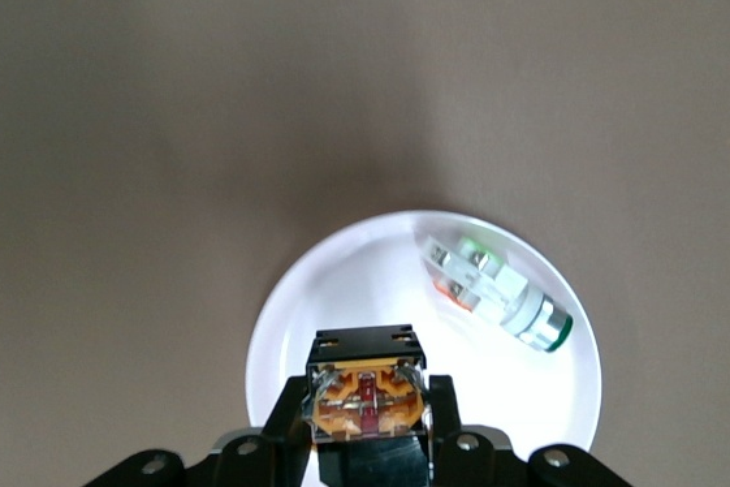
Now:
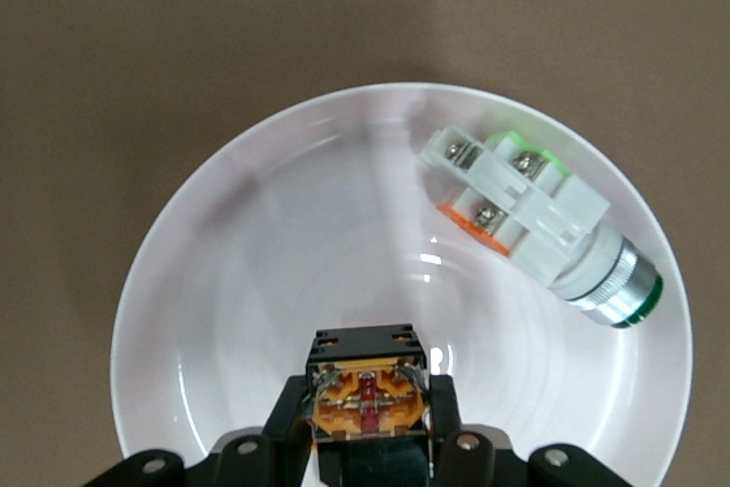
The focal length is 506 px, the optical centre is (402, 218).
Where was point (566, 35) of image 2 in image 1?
[507, 168]
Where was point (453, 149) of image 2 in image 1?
[434, 252]
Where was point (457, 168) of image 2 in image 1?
[436, 263]
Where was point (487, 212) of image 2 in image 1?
[456, 288]
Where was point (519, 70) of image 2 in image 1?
[479, 193]
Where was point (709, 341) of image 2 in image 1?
[626, 358]
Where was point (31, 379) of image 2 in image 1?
[196, 400]
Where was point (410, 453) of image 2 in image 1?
moved
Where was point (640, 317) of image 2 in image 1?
[560, 343]
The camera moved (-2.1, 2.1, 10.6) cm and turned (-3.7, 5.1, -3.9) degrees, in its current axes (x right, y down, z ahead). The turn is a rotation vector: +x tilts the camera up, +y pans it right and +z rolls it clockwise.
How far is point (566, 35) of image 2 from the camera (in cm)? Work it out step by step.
In image 1: (507, 168)
Lens distortion: small
Corrected for the turn = (507, 168) rotated by (3.7, -5.1, 3.9) degrees = (466, 141)
Shift in y = 141 − 35 = 106 px
Pixels from centre = 141 − 218 = -77 px
Depth = (focal length × move down − pixels from centre × move ahead) ÷ shift = (506 × 2.1 − (-77) × 10.6) ÷ 106 = (1062.6 − (-816.2)) ÷ 106 = 1878.8 ÷ 106 = 17.7 cm
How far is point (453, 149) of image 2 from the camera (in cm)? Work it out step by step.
In image 1: (434, 252)
Lens distortion: small
Corrected for the turn = (434, 252) rotated by (3.7, -5.1, 3.9) degrees = (388, 220)
Shift in y = 220 − 149 = 71 px
Pixels from centre = 220 − 218 = 2 px
Depth = (focal length × move down − pixels from centre × move ahead) ÷ shift = (506 × 2.1 − 2 × 10.6) ÷ 71 = (1062.6 − 21.2) ÷ 71 = 1041.4 ÷ 71 = 14.7 cm
